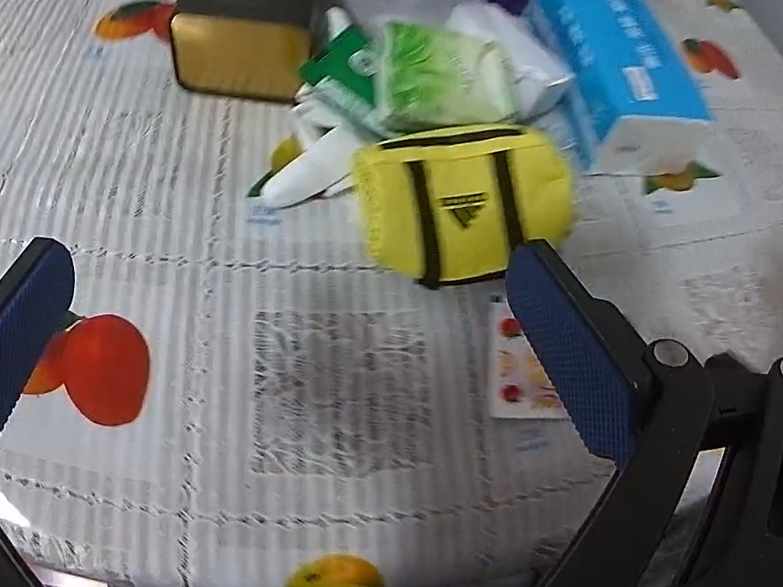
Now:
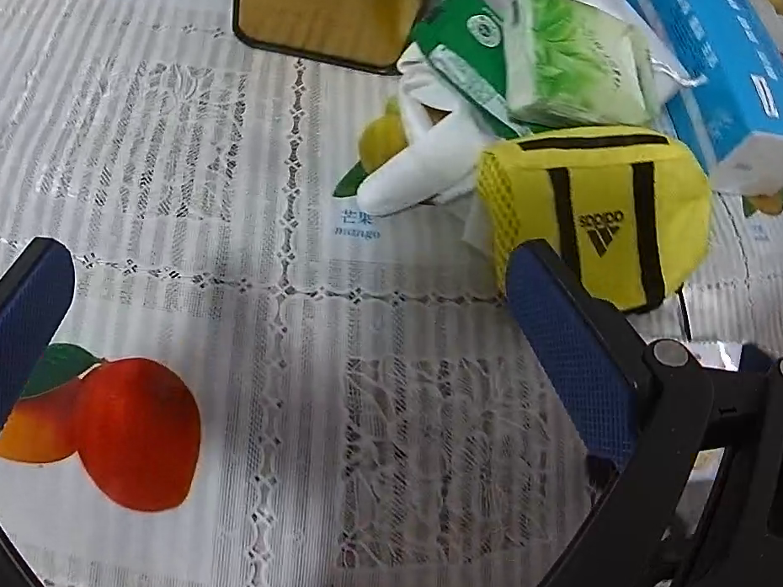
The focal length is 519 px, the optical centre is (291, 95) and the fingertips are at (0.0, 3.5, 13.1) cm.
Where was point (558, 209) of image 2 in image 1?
[417, 193]
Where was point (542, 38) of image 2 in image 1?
[400, 63]
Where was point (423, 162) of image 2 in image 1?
[311, 166]
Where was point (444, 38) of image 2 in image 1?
[330, 71]
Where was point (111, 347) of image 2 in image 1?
[89, 308]
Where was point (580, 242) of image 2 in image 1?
[439, 218]
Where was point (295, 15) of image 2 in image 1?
[220, 67]
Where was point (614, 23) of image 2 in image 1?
[475, 42]
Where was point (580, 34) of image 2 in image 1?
[439, 55]
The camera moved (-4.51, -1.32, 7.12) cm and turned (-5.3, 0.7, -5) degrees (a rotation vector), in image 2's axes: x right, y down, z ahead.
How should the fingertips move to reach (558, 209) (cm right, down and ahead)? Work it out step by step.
Same point in image 1: (417, 193)
Lens distortion: too large to triangulate
Depth ≈ 16.7 cm
Right of the camera ≈ 9.7 cm
Down from the camera ≈ 4.2 cm
From the fingertips = (right, down, depth) - fingertips = (9.7, 4.2, 16.7) - (0.0, 3.5, 13.1) = (9.7, 0.7, 3.6) cm
Would the fingertips close on that exact spot? no
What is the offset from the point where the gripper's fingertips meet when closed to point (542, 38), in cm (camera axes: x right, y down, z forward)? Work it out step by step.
Same point in image 1: (400, 63)
Lens distortion: too large to triangulate
Depth ≈ 18.5 cm
Right of the camera ≈ 9.8 cm
Down from the camera ≈ -2.2 cm
From the fingertips = (right, down, depth) - fingertips = (9.8, -2.2, 18.5) - (0.0, 3.5, 13.1) = (9.8, -5.7, 5.4) cm
Would the fingertips close on that exact spot? no
